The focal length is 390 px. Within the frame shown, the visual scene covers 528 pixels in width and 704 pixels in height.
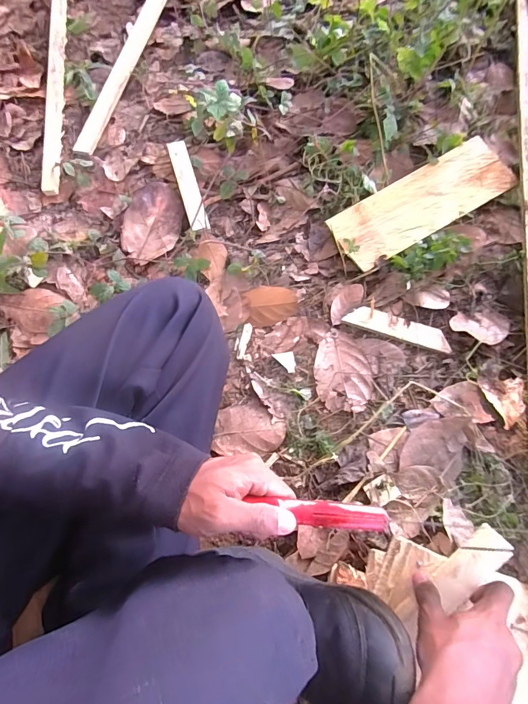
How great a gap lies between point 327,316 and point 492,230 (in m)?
0.30

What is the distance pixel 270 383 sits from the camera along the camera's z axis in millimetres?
582

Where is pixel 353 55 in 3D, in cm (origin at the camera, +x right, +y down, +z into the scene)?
(17.3, -57.1, 75.6)

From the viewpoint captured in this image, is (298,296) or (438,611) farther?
(298,296)

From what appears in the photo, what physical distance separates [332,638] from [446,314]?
45.3 centimetres

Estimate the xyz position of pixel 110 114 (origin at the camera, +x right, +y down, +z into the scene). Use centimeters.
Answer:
(-30.6, -47.2, 77.1)

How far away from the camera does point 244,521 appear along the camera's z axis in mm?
285

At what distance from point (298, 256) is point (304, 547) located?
0.44m

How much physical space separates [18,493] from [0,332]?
1.291ft

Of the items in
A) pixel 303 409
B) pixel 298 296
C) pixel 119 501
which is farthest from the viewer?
pixel 298 296

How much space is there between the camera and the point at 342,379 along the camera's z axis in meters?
0.57

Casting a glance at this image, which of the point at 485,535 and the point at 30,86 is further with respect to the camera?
the point at 30,86

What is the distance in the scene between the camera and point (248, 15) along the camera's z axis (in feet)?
2.80

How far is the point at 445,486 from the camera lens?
0.50 metres

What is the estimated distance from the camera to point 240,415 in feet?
1.85

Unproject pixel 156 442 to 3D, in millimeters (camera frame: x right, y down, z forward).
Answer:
(-97, 82, 352)

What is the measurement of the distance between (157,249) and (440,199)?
0.48 meters

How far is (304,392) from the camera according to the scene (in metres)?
0.57

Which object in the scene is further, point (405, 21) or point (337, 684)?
point (405, 21)

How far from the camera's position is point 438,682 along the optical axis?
0.900 feet

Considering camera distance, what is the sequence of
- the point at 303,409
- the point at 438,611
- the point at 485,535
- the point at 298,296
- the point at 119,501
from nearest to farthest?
the point at 119,501
the point at 438,611
the point at 485,535
the point at 303,409
the point at 298,296

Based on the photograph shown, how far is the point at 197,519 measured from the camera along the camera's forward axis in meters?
0.29

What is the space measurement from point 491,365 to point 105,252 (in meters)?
0.61
